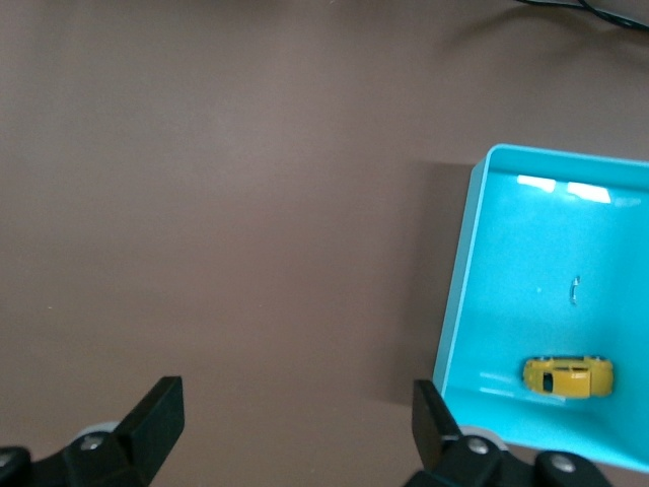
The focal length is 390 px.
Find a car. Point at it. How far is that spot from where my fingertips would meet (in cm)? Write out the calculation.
Where the fingertips would meet: pixel (301, 388), depth ≈ 16.4 cm
Car: pixel (569, 376), depth ≈ 47.3 cm
Ahead = object depth - fingertip depth = 47.3 - 16.4 = 30.9 cm
Right of the fingertips ≈ 30.6 cm
Down from the fingertips ≈ 10.1 cm
Total distance = √(ahead² + right² + down²) = √(30.9² + 30.6² + 10.1²) = 44.6 cm
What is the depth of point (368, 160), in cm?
52.0
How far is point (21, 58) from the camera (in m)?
0.57
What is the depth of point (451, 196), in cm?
51.0
